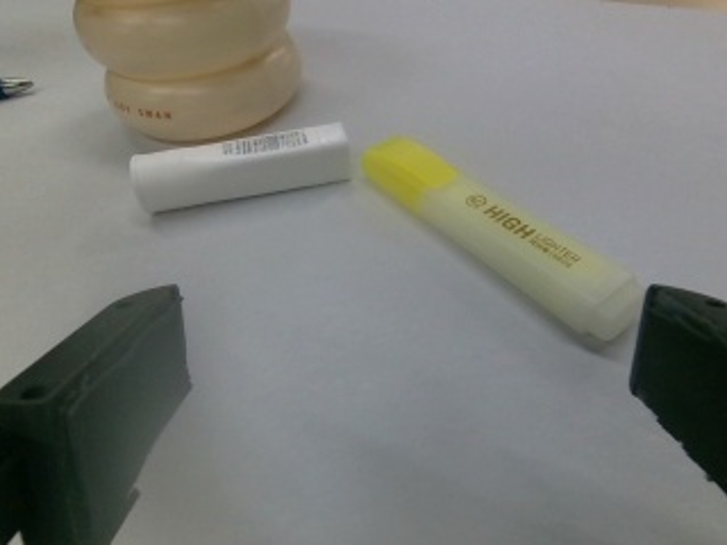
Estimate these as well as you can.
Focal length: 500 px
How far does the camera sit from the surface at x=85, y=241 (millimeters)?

about 201 millimeters

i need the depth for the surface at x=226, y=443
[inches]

about 5 inches

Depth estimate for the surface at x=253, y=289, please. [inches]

about 7 inches

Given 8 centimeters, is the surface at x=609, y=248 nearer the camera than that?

no

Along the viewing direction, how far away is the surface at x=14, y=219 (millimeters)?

about 216 millimeters

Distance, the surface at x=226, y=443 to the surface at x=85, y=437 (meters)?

about 0.08 meters

